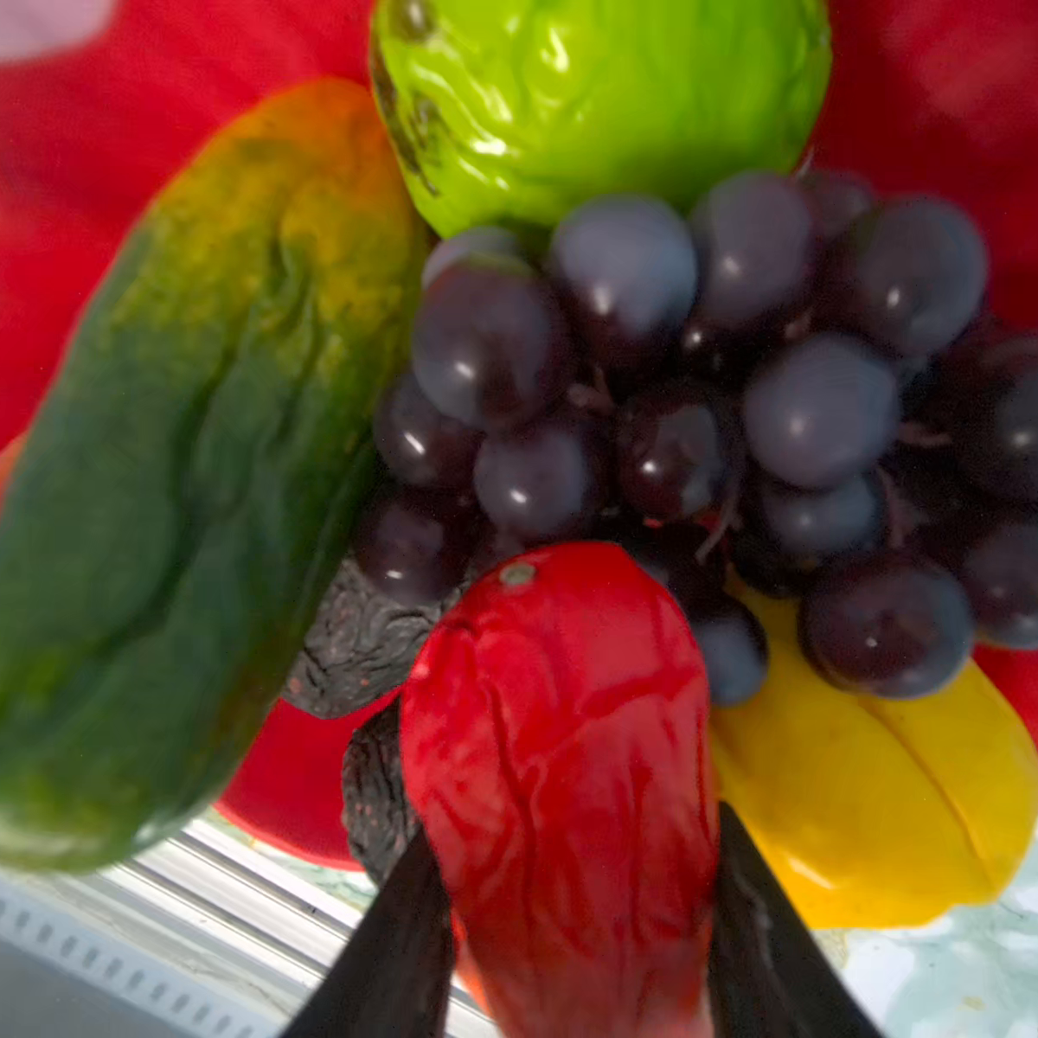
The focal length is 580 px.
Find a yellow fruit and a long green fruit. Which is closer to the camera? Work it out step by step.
Yellow fruit: at (885, 797), depth ≈ 9.6 cm
Long green fruit: at (193, 473), depth ≈ 7.2 cm
Comparison: 7.2 < 9.6
Closer to the camera: long green fruit
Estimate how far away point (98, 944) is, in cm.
25.7
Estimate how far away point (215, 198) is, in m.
0.085
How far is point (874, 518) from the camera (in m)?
0.081
